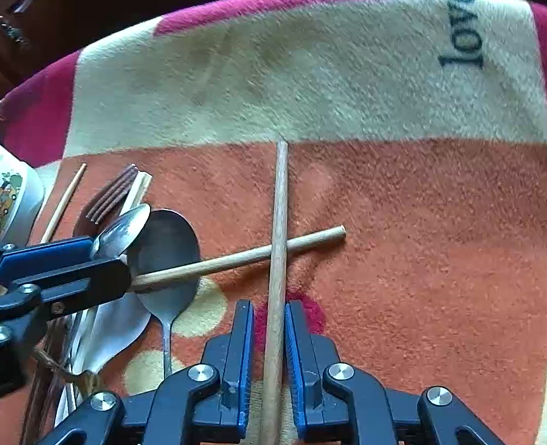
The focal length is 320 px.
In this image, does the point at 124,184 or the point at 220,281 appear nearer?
the point at 220,281

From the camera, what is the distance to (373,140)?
14.5 cm

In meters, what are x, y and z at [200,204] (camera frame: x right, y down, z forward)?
(-0.039, -0.010, 0.165)

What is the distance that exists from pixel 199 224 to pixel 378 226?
8.8 centimetres

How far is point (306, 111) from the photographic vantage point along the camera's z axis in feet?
0.516

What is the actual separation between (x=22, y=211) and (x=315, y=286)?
0.232 metres

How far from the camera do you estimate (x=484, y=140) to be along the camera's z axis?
12.4 cm

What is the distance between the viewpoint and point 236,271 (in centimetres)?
14.4

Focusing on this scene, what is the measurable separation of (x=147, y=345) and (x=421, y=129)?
169 millimetres

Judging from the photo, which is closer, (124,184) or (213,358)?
(213,358)

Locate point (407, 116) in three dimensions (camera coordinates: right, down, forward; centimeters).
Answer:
(6.5, -5.1, 13.9)

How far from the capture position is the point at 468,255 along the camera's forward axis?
0.117 m

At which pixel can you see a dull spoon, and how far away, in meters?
(165, 259), 0.144 meters

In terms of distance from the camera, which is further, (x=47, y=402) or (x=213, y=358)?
(x=47, y=402)

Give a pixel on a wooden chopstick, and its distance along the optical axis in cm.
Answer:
(279, 225), 13.8 cm

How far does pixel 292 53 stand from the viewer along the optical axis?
15.8 centimetres

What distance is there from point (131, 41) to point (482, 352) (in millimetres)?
284

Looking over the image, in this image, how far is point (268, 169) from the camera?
158 mm

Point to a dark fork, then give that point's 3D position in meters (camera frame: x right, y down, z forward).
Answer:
(113, 187), at (-0.097, -0.022, 0.174)

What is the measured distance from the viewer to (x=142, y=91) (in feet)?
0.643
